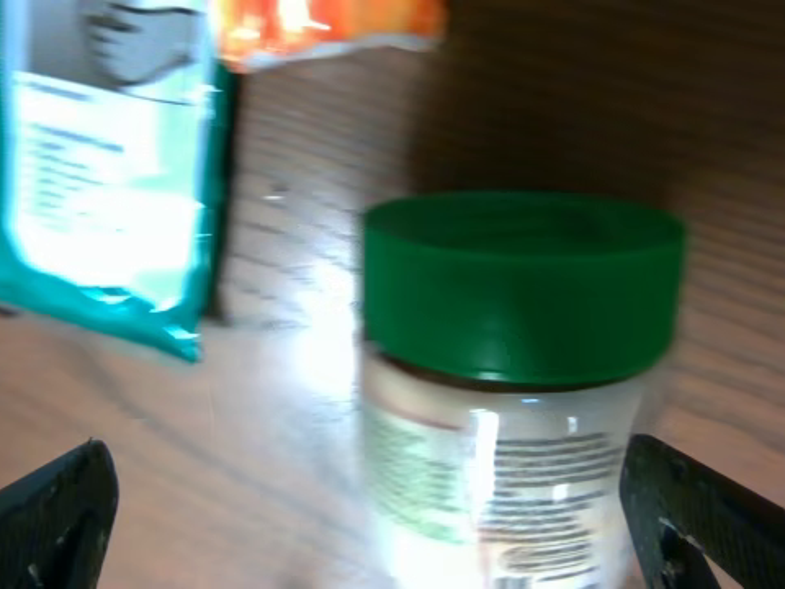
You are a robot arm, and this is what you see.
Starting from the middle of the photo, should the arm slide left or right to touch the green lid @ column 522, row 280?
right

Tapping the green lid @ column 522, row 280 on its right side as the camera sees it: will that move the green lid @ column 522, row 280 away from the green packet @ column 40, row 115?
no

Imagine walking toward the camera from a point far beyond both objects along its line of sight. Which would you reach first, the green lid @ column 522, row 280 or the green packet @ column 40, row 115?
the green packet

